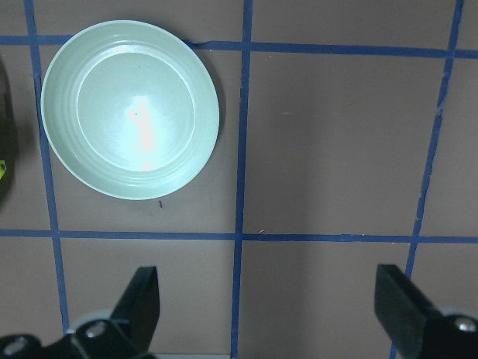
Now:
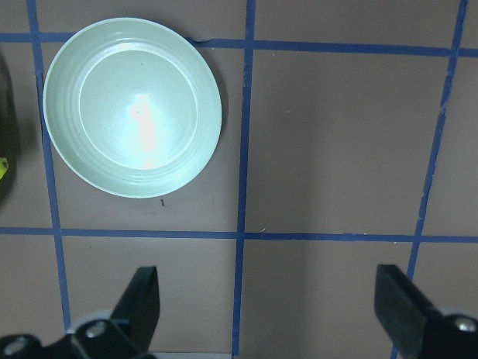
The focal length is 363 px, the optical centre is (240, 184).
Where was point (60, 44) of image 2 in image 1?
[57, 46]
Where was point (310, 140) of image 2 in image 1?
[307, 141]
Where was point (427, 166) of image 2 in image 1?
[424, 166]
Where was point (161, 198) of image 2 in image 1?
[159, 200]
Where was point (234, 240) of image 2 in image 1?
[232, 241]
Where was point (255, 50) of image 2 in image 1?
[252, 52]
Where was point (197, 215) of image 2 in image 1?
[196, 216]
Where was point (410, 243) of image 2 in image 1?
[408, 244]
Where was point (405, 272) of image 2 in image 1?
[404, 273]
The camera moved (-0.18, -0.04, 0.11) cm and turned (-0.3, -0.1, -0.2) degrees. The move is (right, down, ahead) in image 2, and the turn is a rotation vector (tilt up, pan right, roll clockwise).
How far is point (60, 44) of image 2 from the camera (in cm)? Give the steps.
Same point in image 1: (57, 46)
Lens distortion: small
Corrected for the turn = (57, 46) rotated by (0.3, 0.1, 0.2) degrees = (58, 43)
Disparity in x = 58 - 60 = -2 px, too small to triangulate
Depth ≈ 40.3 cm
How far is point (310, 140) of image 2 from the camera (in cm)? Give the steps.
Same point in image 1: (307, 141)
Lens distortion: small
Corrected for the turn = (307, 141) rotated by (0.3, 0.1, 0.2) degrees = (308, 139)
Disparity in x = 308 - 310 = -2 px, too small to triangulate
Depth ≈ 44.4 cm
